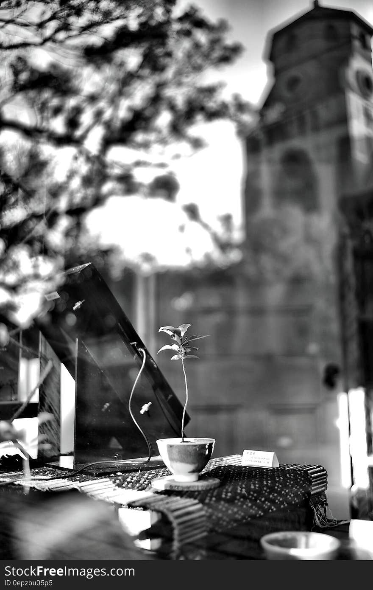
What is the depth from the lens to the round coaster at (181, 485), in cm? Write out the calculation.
Opposite edges: (151, 483), (219, 483)
True span across the view ≈ 14.0 cm
Span in pixels = 219 - 151 = 68 px
Focal length ≈ 490 px
Distance from the camera = focal length * true span / span in pixels = 490 * 14.0 / 68 = 100.9 cm
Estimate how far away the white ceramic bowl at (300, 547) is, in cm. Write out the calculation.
Opposite edges: (260, 545), (340, 546)
True span across the view ≈ 14.8 cm
Span in pixels = sqrt((340 - 260)^2 + (546 - 545)^2) = 80 px
Distance from the camera = focal length * true span / span in pixels = 490 * 14.8 / 80 = 90.7 cm
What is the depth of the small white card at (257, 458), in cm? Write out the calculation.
Opposite edges: (241, 457), (278, 460)
True span across the view ≈ 9.6 cm
Span in pixels = sqrt((278 - 241)^2 + (460 - 457)^2) = 37 px
Distance from the camera = focal length * true span / span in pixels = 490 * 9.6 / 37 = 127.1 cm
